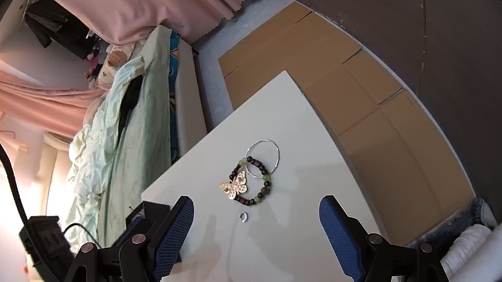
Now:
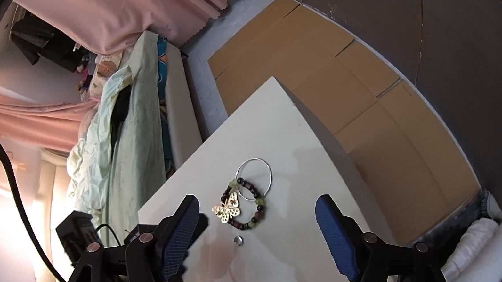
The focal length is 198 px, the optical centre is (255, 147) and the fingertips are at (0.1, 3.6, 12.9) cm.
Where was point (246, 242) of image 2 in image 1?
[250, 219]
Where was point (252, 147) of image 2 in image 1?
[261, 131]
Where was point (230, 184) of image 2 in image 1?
[240, 162]
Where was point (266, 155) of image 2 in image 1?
[275, 139]
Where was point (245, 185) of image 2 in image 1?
[254, 163]
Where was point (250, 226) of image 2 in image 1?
[255, 201]
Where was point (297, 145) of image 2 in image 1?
[306, 138]
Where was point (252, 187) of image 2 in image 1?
[261, 164]
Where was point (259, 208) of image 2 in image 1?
[265, 184]
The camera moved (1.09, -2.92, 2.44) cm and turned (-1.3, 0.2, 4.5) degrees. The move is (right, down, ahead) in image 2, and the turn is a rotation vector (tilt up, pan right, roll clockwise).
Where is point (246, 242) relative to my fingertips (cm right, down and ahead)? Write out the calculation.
Match in image 1: (250, 219)
Lens distortion: too large to triangulate
Depth ≈ 21.5 cm
Right of the camera ≈ -1.0 cm
Down from the camera ≈ 11.4 cm
Offset = (right, down, depth) − fingertips = (-1.0, 11.4, 21.5) − (0.1, 3.6, 12.9) = (-1.1, 7.8, 8.6) cm
Between the fingers? no
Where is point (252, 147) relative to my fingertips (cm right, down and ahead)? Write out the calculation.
Match in image 1: (261, 131)
Lens distortion: small
Corrected for the turn = (261, 131) rotated by (1.3, -0.2, -4.5) degrees = (259, 126)
Parallax in y = 126 − 147 = -21 px
Pixels from centre = 126 − 147 = -21 px
Depth = (focal length × move down − pixels from centre × move ahead) / parallax = (198 × (-2.92) − (-21) × 2.44) / (-21) = (-578.16 − (-51.24)) / (-21) = -526.92 / (-21) = 25.1 cm
Right of the camera = (x − centre x) × depth / focal length = (252 − 255) × 25.1 / 198 = -0.4 cm
Down from the camera = (y − centre y) × depth / focal length = (147 − 147) × 25.1 / 198 = 0.0 cm
Offset = (right, down, depth) − fingertips = (-0.4, 0.0, 25.1) − (0.1, 3.6, 12.9) = (-0.5, -3.6, 12.2) cm
Between the fingers? no
